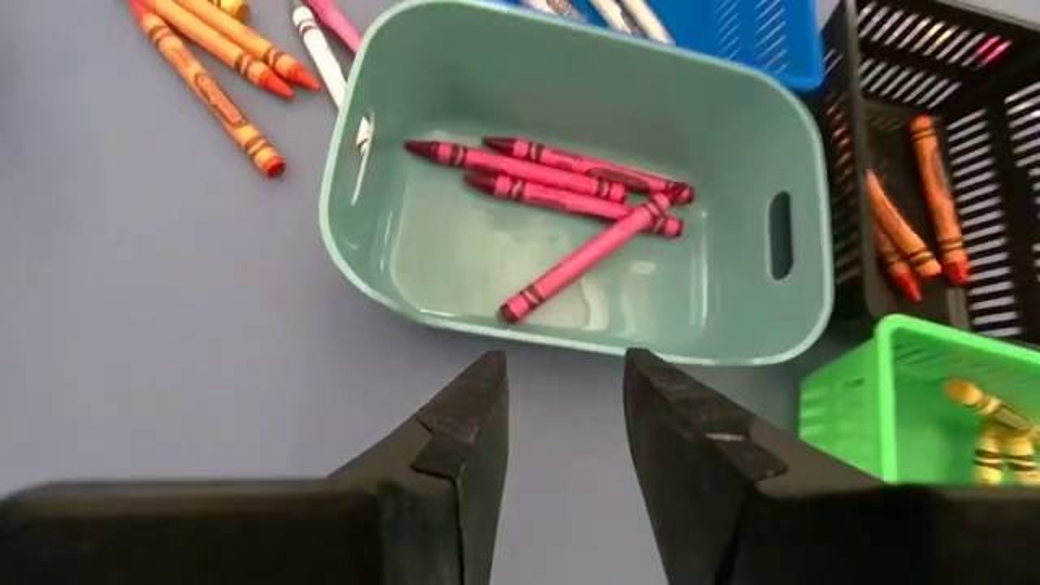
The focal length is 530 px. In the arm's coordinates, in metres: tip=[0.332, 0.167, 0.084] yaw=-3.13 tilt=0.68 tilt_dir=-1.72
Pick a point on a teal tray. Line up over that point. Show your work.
Teal tray: pixel (567, 179)
Where the gripper would land: (516, 419)
Error right in the image ≈ 0.019 m
Error up in the image ≈ 0.095 m
Image right, in the arm's axes = (cos(yaw), sin(yaw)) = (cos(-3.13), sin(-3.13)) = (-1.000, -0.012)
Image up, in the arm's axes = (-sin(yaw), cos(yaw)) = (0.012, -1.000)
Move = error right × image right + error up × image up = 0.019 × (-1.000, -0.012) + 0.095 × (0.012, -1.000) = (-0.018, -0.095) m
Target = tip + move = (0.332, 0.167) + (-0.018, -0.095) = (0.314, 0.072) m
Distance to move = √((-0.018)² + (-0.095)²) = 0.097 m
Lined up to begin with (within 0.02 m)? 0.097 ≥ 0.02, so no
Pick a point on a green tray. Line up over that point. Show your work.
Green tray: pixel (961, 405)
Where the gripper would land: (516, 419)
Error right in the image ≈ 0.181 m
Error up in the image ≈ 0.007 m
Image right, in the arm's axes = (cos(yaw), sin(yaw)) = (cos(-3.13), sin(-3.13)) = (-1.000, -0.012)
Image up, in the arm's axes = (-sin(yaw), cos(yaw)) = (0.012, -1.000)
Move = error right × image right + error up × image up = 0.181 × (-1.000, -0.012) + 0.007 × (0.012, -1.000) = (-0.181, -0.009) m
Target = tip + move = (0.332, 0.167) + (-0.181, -0.009) = (0.151, 0.158) m
Distance to move = √((-0.181)² + (-0.009)²) = 0.181 m
Lined up to begin with (within 0.02 m)? 0.181 ≥ 0.02, so no
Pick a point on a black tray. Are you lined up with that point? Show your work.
Black tray: pixel (935, 147)
Where the gripper would land: (516, 419)
Error right in the image ≈ 0.210 m
Error up in the image ≈ 0.136 m
Image right, in the arm's axes = (cos(yaw), sin(yaw)) = (cos(-3.13), sin(-3.13)) = (-1.000, -0.012)
Image up, in the arm's axes = (-sin(yaw), cos(yaw)) = (0.012, -1.000)
Move = error right × image right + error up × image up = 0.210 × (-1.000, -0.012) + 0.136 × (0.012, -1.000) = (-0.208, -0.139) m
Target = tip + move = (0.332, 0.167) + (-0.208, -0.139) = (0.124, 0.028) m
Distance to move = √((-0.208)² + (-0.139)²) = 0.250 m
Lined up (within 0.02 m)? 0.250 ≥ 0.02, so no
